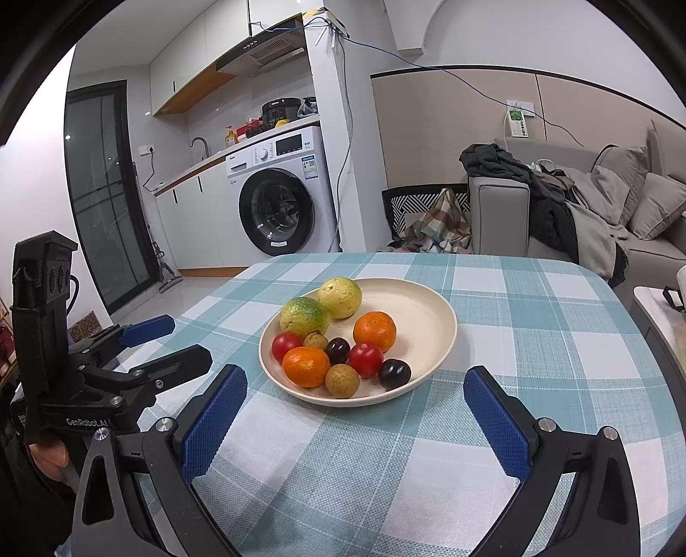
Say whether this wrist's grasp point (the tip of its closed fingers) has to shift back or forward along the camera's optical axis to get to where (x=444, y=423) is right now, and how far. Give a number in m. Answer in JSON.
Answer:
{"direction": "forward", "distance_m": 0.041}

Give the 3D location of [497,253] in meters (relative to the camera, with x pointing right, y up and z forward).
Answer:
(0.502, 0.151, 0.827)

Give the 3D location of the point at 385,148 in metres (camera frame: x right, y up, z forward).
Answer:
(0.190, 0.925, 1.451)

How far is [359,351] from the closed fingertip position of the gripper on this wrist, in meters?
0.082

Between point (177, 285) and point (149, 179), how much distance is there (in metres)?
1.003

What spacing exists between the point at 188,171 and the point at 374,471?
79.78 inches

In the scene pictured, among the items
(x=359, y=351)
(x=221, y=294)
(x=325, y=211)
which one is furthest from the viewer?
(x=325, y=211)

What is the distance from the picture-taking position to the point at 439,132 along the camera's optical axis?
1.281m

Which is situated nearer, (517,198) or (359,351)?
(359,351)

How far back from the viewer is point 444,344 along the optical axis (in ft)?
0.734

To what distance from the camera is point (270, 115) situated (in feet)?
4.212

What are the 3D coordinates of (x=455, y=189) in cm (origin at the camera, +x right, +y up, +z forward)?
(60.3, 64.2, 139.9)

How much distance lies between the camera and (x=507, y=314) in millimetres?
267

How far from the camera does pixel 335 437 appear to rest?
0.176 m

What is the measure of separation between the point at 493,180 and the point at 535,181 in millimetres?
162

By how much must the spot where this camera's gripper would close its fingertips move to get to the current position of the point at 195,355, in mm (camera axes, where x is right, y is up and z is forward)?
(-95, 2, 3)

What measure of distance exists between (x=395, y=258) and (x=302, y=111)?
1089 mm

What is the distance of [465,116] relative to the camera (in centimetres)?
116.7

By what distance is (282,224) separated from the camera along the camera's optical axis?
1403 mm

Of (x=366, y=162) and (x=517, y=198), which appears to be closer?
(x=517, y=198)

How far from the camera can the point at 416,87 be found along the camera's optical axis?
1.169m

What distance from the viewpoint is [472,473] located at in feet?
0.423

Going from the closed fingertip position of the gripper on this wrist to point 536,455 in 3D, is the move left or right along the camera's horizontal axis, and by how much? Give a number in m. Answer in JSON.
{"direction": "right", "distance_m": 0.051}

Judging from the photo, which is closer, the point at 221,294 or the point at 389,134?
the point at 221,294

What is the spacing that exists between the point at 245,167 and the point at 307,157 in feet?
1.243

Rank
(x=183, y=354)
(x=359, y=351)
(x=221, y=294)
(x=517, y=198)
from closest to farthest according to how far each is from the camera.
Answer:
(x=183, y=354) → (x=359, y=351) → (x=221, y=294) → (x=517, y=198)

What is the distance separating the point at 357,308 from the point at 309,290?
12.9 cm
